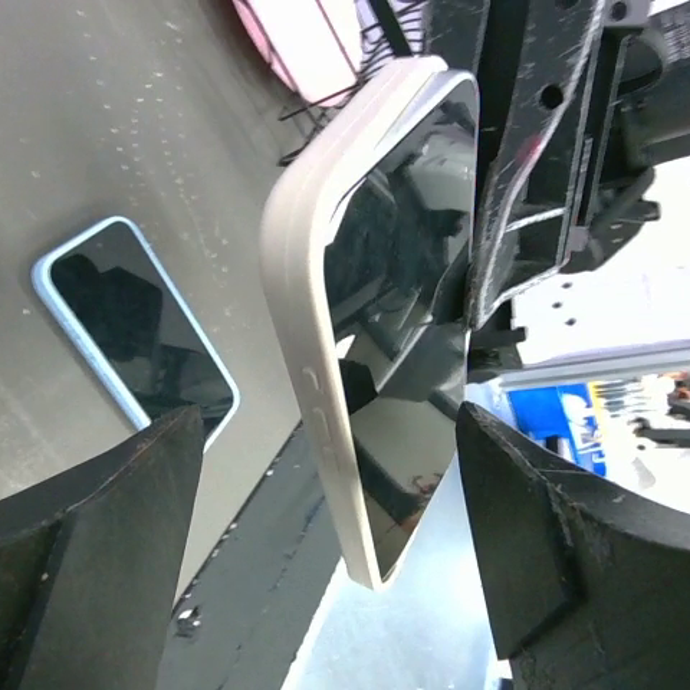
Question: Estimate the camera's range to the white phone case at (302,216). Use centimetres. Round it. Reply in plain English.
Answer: Estimated at 9 cm.

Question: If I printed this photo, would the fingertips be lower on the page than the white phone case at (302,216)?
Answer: Yes.

